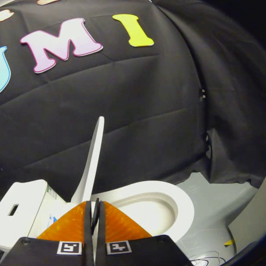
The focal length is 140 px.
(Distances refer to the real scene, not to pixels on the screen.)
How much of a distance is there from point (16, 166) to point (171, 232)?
2.593 ft

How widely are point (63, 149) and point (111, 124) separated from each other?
285 millimetres

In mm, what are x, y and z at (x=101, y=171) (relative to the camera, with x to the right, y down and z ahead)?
(-169, 248, 769)

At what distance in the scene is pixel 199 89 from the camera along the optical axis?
0.885 m

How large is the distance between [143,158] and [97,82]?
0.541m

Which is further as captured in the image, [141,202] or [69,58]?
[69,58]

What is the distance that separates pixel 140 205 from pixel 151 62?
795 millimetres

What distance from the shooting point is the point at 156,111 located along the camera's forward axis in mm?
802

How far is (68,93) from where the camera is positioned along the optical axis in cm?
60.1

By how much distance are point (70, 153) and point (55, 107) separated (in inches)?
10.86

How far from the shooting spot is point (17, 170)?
0.569 m

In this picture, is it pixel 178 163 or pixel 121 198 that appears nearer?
pixel 121 198

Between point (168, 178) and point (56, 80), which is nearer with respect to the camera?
point (56, 80)

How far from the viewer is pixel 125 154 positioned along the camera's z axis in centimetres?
79.3

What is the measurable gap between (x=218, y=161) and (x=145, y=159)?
636 mm

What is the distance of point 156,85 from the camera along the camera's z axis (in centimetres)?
76.1

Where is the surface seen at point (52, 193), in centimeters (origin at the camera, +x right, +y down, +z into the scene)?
(-29.4, 26.2, 43.9)

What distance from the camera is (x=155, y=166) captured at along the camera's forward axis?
0.903 meters

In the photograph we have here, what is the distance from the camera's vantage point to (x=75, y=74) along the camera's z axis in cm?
59.3

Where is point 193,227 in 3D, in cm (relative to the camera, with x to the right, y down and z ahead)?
(38.5, 55.9, 57.8)

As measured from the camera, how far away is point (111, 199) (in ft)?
1.630

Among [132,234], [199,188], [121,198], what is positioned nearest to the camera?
[132,234]

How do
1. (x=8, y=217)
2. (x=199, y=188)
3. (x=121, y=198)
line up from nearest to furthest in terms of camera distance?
(x=8, y=217) < (x=121, y=198) < (x=199, y=188)
